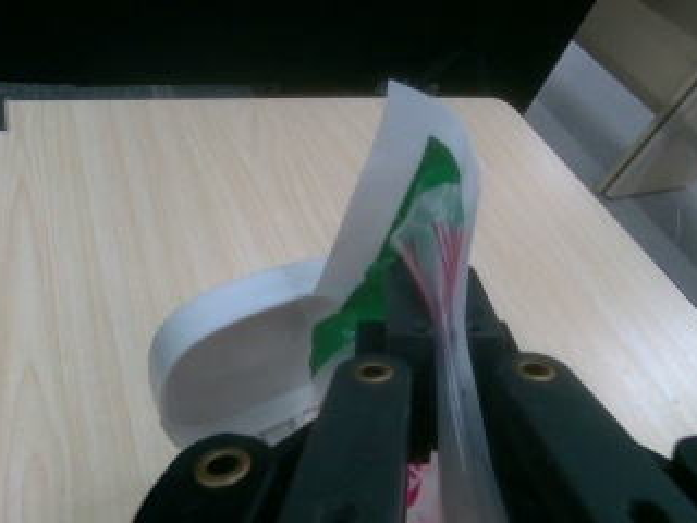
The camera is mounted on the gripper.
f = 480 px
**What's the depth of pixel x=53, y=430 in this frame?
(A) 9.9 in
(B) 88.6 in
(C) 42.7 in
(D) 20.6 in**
(A) 9.9 in

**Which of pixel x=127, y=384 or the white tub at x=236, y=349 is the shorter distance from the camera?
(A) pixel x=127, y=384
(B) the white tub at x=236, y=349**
(B) the white tub at x=236, y=349

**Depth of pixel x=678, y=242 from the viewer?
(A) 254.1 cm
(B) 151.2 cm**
(B) 151.2 cm

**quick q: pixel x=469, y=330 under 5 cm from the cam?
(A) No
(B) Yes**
(A) No

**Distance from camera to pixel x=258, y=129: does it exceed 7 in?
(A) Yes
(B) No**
(A) Yes

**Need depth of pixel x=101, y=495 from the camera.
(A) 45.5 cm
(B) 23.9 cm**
(B) 23.9 cm

